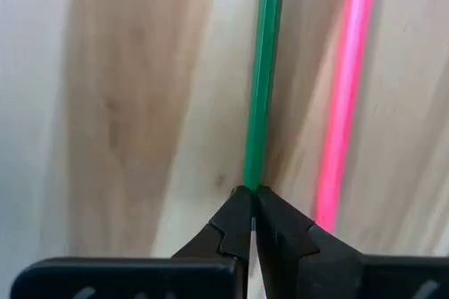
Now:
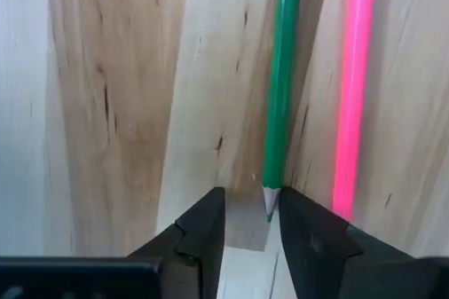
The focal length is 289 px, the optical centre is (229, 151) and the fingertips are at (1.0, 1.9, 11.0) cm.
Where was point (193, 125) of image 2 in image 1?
[197, 162]
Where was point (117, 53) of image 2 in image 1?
[130, 92]
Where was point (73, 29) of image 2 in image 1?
[87, 67]
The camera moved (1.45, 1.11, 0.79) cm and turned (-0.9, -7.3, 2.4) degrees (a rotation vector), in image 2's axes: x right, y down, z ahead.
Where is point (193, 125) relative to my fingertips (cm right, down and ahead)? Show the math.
In image 1: (197, 162)
Lens distortion: small
With the camera's turn undone = (197, 162) rotated by (0.9, 7.3, -2.4) degrees = (234, 158)
Parallax in x = 234 - 193 = 41 px
Pixels from centre = 234 - 229 = 5 px
Depth = (focal length * move right - pixels from centre * move ahead) / parallax = (289 * 1.45 - 5 * 0.79) / 41 = (419.05 - 3.95) / 41 = 415.1 / 41 = 10.1 cm
Right of the camera = (x - centre x) * depth / focal length = (193 - 229) * 10.1 / 289 = -1.3 cm
Down from the camera = (y - centre y) * depth / focal length = (125 - 151) * 10.1 / 289 = -0.9 cm
Offset = (right, down, depth) - fingertips = (-1.3, -0.9, 10.1) - (1.0, 1.9, 11.0) = (-2.3, -2.8, -0.9) cm
Between the fingers? no
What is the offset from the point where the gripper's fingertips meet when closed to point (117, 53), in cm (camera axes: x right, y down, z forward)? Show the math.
In image 1: (130, 92)
Lens distortion: small
With the camera's turn undone = (130, 92) rotated by (0.9, 7.3, -2.4) degrees = (167, 93)
Parallax in x = 167 - 117 = 50 px
Pixels from centre = 167 - 229 = -62 px
Depth = (focal length * move right - pixels from centre * move ahead) / parallax = (289 * 1.45 - (-62) * 0.79) / 50 = (419.05 - (-48.98)) / 50 = 468.03 / 50 = 9.4 cm
Right of the camera = (x - centre x) * depth / focal length = (117 - 229) * 9.4 / 289 = -3.6 cm
Down from the camera = (y - centre y) * depth / focal length = (53 - 151) * 9.4 / 289 = -3.2 cm
Offset = (right, down, depth) - fingertips = (-3.6, -3.2, 9.4) - (1.0, 1.9, 11.0) = (-4.6, -5.1, -1.6) cm
Between the fingers? no
